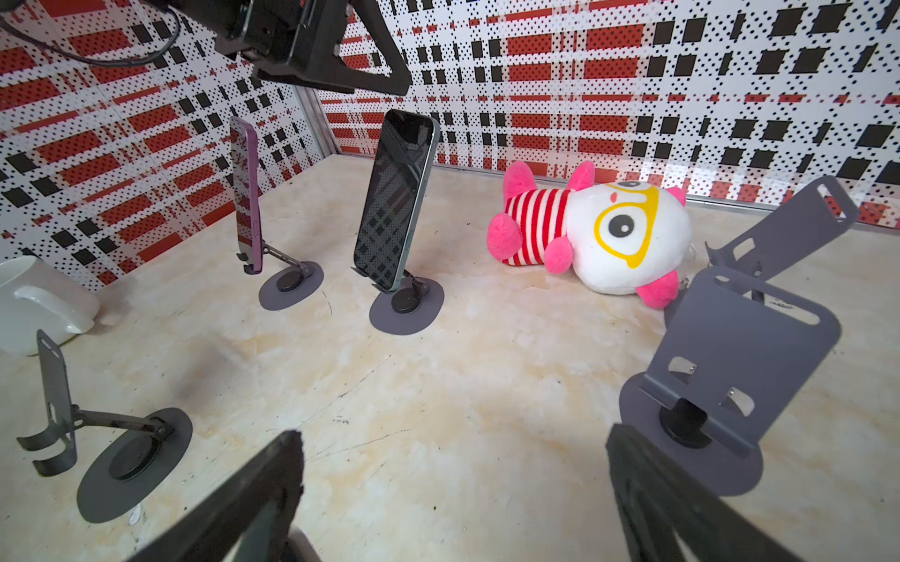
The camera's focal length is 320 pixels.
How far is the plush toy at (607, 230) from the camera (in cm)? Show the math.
Actual size ≈ 17.9 cm
Endpoints: (505, 200), (685, 253)
Apparent size = sqrt((685 - 505)^2 + (253 - 200)^2) = 188 px
Distance from the camera = focal length * actual size / apparent size = 320 * 17.9 / 188 = 30.5 cm
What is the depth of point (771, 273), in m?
0.210
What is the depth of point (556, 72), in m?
0.462
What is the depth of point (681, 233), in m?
0.271
